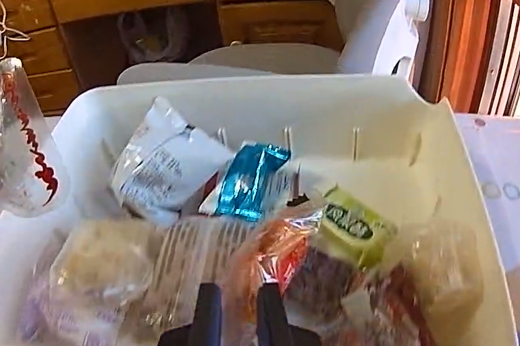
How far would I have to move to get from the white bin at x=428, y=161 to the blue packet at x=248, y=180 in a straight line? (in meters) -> 0.150
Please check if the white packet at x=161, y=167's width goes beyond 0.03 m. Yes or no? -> yes
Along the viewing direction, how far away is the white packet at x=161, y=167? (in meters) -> 0.313
